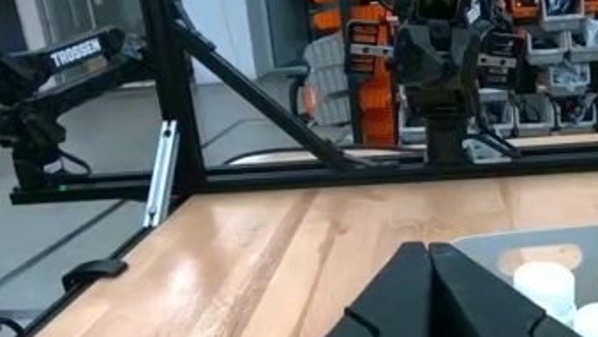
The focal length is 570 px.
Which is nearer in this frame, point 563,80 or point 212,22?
point 563,80

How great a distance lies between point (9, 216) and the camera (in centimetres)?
347.4

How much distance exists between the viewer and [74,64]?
0.866 m

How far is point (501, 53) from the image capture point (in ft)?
1.868

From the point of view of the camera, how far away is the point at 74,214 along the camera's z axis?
336.2 cm

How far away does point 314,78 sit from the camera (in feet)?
9.612

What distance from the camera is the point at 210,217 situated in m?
0.721

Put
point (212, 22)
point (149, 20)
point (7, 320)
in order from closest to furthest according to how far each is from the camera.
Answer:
point (7, 320), point (149, 20), point (212, 22)

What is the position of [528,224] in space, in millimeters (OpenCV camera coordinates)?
(238, 59, 567)

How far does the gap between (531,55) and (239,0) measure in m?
3.513

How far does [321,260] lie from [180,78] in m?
0.344

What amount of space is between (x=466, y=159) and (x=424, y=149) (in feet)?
0.297

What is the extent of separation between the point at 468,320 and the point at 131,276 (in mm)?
559

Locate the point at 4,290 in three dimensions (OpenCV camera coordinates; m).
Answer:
(-1.226, 0.512, 2.547)

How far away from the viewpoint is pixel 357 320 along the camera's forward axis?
7.1cm

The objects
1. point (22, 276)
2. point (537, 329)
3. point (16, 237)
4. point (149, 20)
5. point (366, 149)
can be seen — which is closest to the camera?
point (537, 329)

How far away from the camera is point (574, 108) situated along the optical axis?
2184 mm

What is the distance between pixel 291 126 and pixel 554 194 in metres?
0.343

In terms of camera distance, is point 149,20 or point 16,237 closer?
point 149,20

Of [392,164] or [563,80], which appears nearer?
[392,164]

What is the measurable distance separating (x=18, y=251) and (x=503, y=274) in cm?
299.6

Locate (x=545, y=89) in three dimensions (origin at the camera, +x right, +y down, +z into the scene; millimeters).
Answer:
(995, -320, 2190)

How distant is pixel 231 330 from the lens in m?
0.465
